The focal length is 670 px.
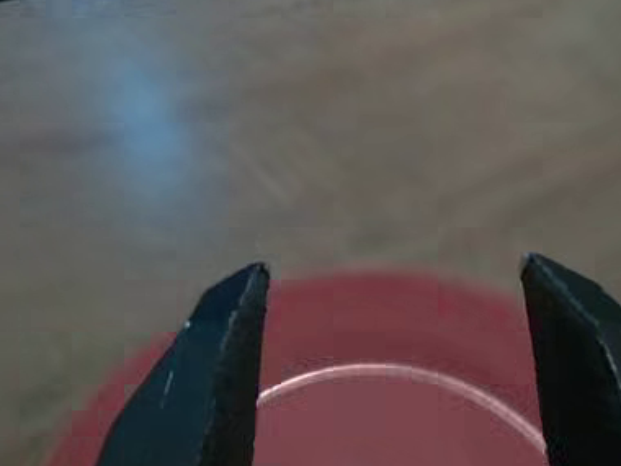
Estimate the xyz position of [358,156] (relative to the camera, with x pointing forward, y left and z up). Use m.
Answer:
(0.353, -0.026, 0.041)

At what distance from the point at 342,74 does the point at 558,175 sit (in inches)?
6.04

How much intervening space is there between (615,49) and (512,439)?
0.327 metres

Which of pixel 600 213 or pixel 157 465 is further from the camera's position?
pixel 600 213

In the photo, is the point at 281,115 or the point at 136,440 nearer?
the point at 136,440

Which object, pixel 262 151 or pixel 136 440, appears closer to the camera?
pixel 136 440

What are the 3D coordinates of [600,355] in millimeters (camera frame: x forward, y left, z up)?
(78, -35, -15)

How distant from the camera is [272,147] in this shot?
1.180 ft

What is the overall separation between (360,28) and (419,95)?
0.324 feet

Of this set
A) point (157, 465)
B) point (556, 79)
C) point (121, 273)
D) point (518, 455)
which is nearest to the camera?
point (157, 465)

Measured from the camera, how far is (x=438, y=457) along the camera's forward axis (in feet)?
0.713

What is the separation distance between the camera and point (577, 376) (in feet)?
0.275

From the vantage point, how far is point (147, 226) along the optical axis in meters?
0.314

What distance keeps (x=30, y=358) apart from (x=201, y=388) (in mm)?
208

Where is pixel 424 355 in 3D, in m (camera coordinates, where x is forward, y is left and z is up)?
(0.242, -0.042, -0.045)

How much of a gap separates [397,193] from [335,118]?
0.076 metres

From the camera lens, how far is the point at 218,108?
0.390 m

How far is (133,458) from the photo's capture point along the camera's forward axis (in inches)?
2.74

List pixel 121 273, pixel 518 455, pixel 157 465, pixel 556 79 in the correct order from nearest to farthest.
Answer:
1. pixel 157 465
2. pixel 518 455
3. pixel 121 273
4. pixel 556 79

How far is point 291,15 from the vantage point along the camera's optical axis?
485mm

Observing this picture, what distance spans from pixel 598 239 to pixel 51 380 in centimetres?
24.0

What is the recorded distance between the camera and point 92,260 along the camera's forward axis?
297 mm

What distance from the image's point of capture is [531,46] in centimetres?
44.6
